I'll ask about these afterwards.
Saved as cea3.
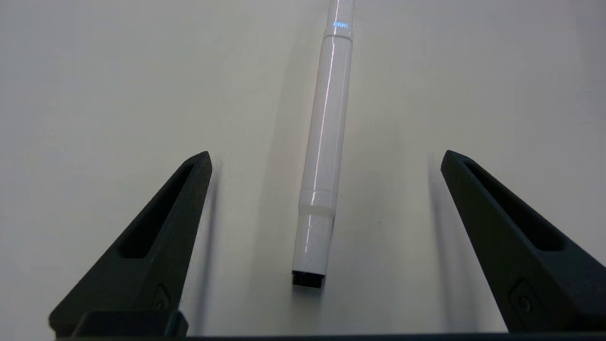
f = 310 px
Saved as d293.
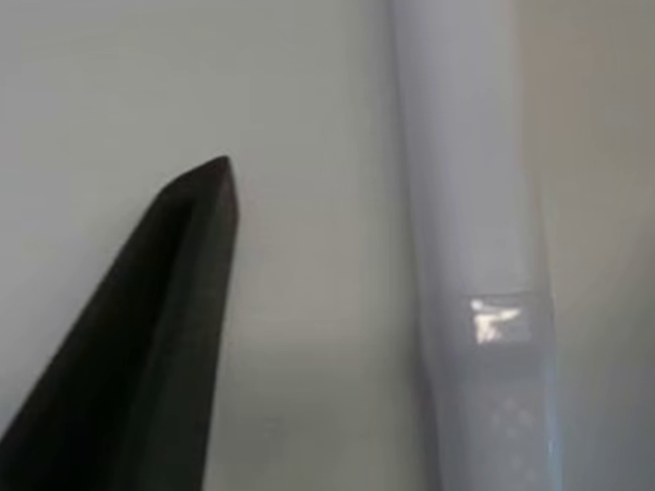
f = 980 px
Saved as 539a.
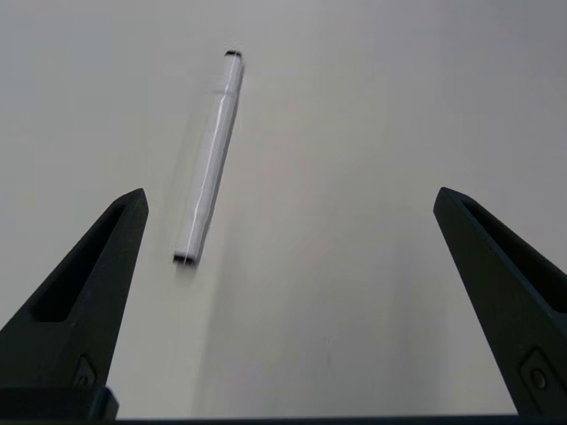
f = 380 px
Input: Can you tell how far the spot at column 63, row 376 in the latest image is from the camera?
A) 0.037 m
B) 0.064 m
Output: B) 0.064 m
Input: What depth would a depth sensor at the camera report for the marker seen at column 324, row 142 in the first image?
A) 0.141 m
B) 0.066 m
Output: A) 0.141 m
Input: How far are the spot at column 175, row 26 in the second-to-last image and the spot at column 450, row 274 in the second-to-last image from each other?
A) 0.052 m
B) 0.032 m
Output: A) 0.052 m
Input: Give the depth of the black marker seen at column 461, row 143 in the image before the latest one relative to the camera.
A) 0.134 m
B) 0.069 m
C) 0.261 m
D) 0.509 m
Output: A) 0.134 m
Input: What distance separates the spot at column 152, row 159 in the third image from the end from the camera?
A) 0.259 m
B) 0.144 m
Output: B) 0.144 m
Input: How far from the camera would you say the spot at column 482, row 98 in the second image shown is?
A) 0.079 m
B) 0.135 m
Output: B) 0.135 m
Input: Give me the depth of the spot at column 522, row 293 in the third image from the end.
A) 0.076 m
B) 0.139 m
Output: A) 0.076 m
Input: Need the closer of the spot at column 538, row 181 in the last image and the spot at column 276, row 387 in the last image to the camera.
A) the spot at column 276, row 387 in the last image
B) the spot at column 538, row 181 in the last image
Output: A) the spot at column 276, row 387 in the last image
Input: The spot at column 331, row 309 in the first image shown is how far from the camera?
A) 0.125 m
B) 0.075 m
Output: A) 0.125 m
